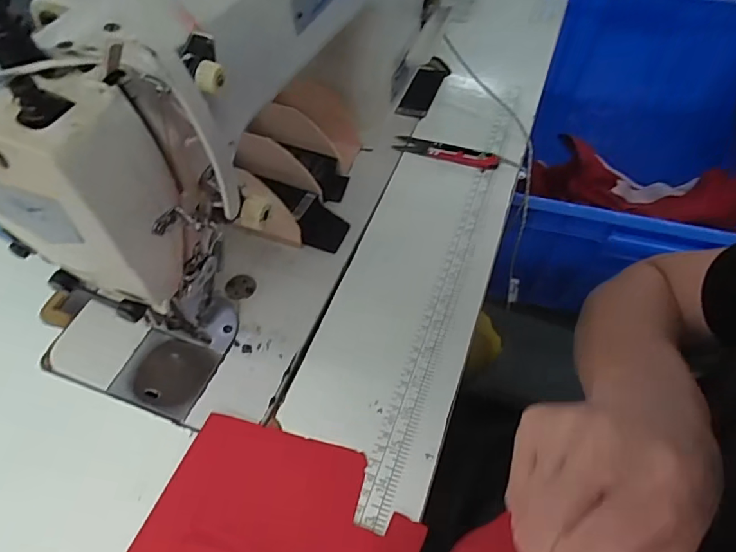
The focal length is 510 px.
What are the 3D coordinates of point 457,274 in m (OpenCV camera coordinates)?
(0.073, -0.001, 0.425)

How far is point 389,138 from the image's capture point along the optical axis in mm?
530

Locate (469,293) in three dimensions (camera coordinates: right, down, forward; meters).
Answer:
(0.082, 0.014, 0.414)

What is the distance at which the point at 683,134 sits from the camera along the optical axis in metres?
1.007

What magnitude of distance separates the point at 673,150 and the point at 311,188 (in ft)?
2.889

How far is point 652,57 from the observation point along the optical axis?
0.939 meters

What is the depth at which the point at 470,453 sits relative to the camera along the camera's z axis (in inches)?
19.79

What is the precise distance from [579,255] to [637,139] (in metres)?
0.561

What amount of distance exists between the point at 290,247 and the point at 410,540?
0.244 metres

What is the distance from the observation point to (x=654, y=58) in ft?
3.085

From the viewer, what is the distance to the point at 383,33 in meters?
0.472

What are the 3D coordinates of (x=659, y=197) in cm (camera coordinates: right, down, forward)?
(40.5, -10.8, 71.4)

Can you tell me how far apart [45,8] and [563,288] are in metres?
0.604

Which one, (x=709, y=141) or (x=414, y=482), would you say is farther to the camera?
(x=709, y=141)

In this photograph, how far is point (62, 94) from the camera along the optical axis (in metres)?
0.210

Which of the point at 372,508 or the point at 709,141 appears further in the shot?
the point at 709,141

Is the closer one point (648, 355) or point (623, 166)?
point (648, 355)

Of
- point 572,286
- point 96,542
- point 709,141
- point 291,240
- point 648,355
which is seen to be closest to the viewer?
point 648,355

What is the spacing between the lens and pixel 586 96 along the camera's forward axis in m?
0.972

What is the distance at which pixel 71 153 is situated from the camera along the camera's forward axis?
0.202 metres

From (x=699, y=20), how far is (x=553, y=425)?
3.336 feet

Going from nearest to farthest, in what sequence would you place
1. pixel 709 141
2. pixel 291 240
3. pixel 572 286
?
pixel 291 240 < pixel 572 286 < pixel 709 141

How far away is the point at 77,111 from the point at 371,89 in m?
0.342
